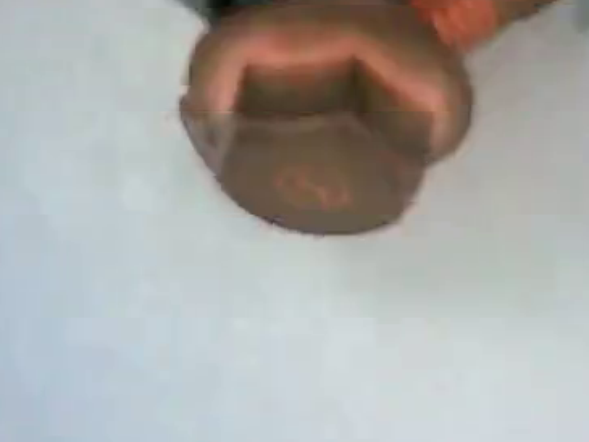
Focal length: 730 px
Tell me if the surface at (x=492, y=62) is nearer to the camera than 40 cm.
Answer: yes
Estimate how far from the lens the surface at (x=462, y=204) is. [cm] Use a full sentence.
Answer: The z-distance from the camera to the surface at (x=462, y=204) is 16.8 cm.
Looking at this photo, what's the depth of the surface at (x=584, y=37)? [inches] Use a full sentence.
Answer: The surface at (x=584, y=37) is at a depth of 5.8 in.
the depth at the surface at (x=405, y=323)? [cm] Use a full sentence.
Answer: The estimated depth of the surface at (x=405, y=323) from the camera is 18.4 cm.
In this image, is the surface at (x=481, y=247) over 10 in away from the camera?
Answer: no
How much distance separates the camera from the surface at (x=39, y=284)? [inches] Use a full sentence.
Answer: From where the picture was taken, the surface at (x=39, y=284) is about 7.8 in away.
